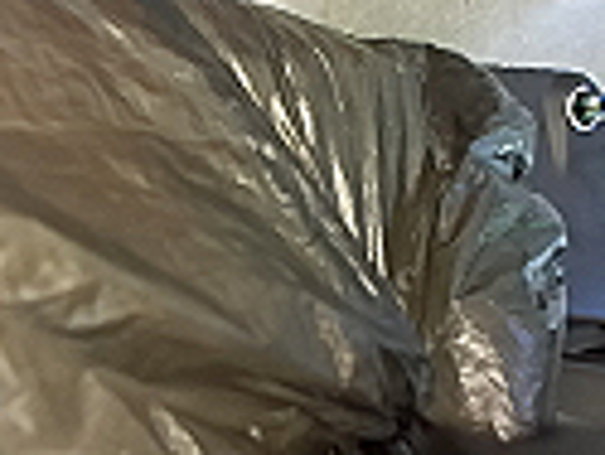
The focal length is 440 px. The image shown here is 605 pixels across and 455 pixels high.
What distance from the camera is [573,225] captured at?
1.753ft

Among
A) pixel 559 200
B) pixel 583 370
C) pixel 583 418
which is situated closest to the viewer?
pixel 583 418

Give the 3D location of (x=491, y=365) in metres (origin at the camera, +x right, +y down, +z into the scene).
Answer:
(0.053, 0.039, 0.123)

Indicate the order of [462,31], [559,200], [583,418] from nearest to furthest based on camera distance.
[583,418]
[559,200]
[462,31]

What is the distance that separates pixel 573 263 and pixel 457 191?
19.03 inches

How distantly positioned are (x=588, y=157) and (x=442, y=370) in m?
0.543

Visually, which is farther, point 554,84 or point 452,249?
point 554,84

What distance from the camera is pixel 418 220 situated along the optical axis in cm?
13.6

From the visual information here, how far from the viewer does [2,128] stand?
0.115 meters

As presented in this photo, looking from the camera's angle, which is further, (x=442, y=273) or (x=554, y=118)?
(x=554, y=118)

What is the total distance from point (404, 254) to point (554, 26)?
3.380ft

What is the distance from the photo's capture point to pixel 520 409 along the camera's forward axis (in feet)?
0.404

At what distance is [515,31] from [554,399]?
37.38 inches

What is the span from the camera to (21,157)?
0.117 m

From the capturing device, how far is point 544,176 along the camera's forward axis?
529mm

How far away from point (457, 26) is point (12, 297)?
922mm

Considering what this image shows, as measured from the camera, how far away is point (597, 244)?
0.546 m

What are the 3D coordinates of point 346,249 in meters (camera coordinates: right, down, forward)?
(0.013, 0.006, 0.129)

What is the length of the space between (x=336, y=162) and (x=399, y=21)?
78.0 cm

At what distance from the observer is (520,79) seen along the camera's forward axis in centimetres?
53.3

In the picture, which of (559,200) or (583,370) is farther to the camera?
(559,200)

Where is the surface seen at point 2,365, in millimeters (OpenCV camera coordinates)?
(-76, 35, 111)

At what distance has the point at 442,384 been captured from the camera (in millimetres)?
127
